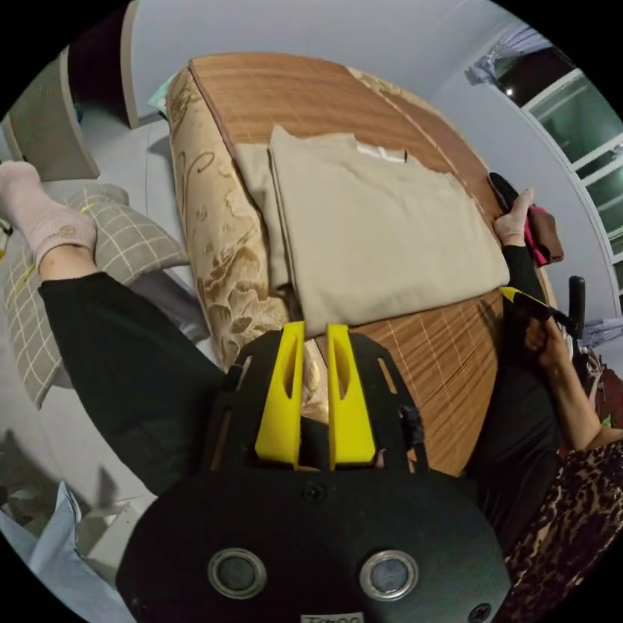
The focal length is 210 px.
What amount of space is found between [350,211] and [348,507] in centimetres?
33.1

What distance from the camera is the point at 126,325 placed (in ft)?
0.53

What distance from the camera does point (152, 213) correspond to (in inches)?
32.12

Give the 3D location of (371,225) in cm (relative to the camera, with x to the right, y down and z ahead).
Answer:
(9.1, -13.3, 30.4)

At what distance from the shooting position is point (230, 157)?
0.30 metres

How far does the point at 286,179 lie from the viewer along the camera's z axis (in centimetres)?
27.2

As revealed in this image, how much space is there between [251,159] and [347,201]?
16.6cm

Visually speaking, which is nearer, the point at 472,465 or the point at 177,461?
the point at 177,461

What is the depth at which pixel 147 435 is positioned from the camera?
12.3cm

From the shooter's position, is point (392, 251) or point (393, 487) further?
point (392, 251)

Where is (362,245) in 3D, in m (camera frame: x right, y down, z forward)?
(0.071, -0.094, 0.284)

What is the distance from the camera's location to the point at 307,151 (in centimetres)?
31.3

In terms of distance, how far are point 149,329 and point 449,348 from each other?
47.5 centimetres

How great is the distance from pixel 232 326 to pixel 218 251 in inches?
4.38

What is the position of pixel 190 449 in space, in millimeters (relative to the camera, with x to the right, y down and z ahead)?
(-111, 122, 144)

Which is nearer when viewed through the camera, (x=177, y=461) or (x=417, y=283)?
(x=177, y=461)

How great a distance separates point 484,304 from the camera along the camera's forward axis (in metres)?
0.43

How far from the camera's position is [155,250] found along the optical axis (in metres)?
0.29

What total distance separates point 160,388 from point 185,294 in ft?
1.25

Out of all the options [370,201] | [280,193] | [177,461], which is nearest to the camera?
[177,461]

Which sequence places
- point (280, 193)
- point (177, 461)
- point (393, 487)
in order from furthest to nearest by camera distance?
point (280, 193) → point (177, 461) → point (393, 487)

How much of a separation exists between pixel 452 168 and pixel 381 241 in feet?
2.19

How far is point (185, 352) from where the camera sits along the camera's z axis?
209 mm
